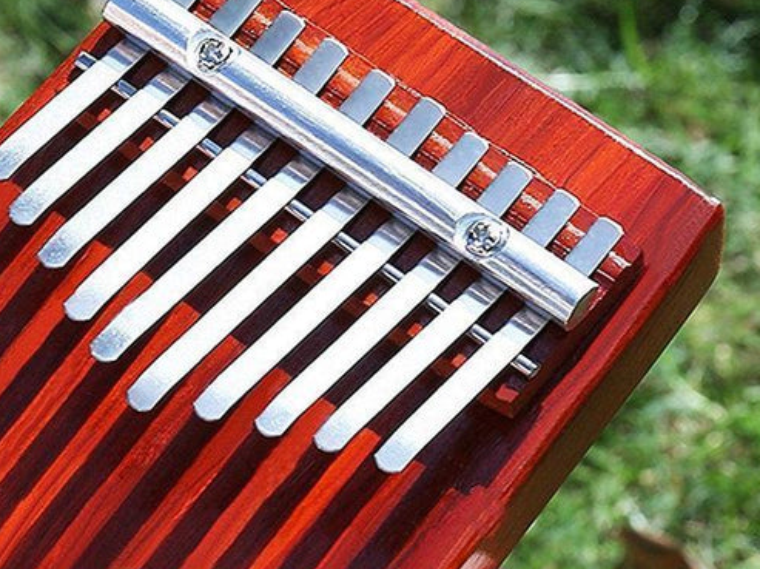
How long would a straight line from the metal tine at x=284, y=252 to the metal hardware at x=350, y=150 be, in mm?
22 millimetres
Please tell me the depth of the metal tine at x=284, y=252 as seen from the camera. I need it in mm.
498 millimetres
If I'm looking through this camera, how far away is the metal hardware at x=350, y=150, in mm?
503 millimetres
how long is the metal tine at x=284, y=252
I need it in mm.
73 millimetres
